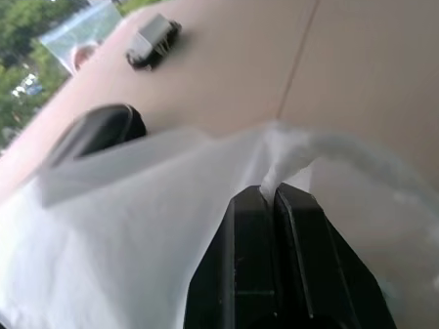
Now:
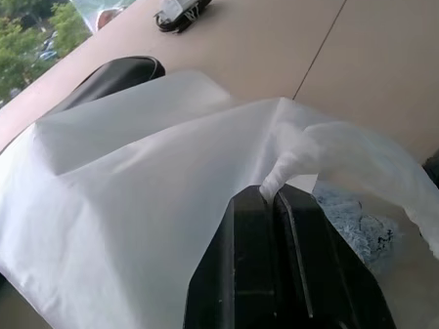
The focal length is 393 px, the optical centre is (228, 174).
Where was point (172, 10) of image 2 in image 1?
[142, 48]
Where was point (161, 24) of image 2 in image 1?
[133, 63]
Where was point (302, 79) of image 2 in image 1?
[276, 111]
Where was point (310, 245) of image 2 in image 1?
on the gripper
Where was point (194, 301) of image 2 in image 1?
on the gripper
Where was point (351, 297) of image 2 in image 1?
on the gripper
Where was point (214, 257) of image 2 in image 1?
on the gripper
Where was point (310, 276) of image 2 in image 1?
on the gripper
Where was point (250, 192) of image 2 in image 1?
on the gripper
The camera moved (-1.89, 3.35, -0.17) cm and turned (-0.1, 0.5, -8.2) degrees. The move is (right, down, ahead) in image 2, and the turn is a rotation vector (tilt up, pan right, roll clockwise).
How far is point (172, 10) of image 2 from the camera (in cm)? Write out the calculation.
Same point in image 1: (142, 48)
Lens distortion: small
With the camera's turn undone = (142, 48) rotated by (0.1, -0.5, 8.2) degrees = (157, 36)
Disparity in y = 36 - 10 = 26 px
Pixels from centre = 36 - 174 = -138 px
Depth = (focal length * move down - pixels from centre * move ahead) / disparity = (393 * 3.35 - (-138) * (-0.17)) / 26 = (1316.55 - 23.46) / 26 = 1293.09 / 26 = 49.7 cm
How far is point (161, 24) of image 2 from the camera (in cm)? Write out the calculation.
Same point in image 1: (133, 63)
Lens distortion: small
With the camera's turn undone = (133, 63) rotated by (0.1, -0.5, 8.2) degrees = (146, 49)
Disparity in y = 49 - 24 = 25 px
Pixels from centre = 49 - 174 = -125 px
Depth = (focal length * move down - pixels from centre * move ahead) / disparity = (393 * 3.35 - (-125) * (-0.17)) / 25 = (1316.55 - 21.25) / 25 = 1295.3 / 25 = 51.8 cm
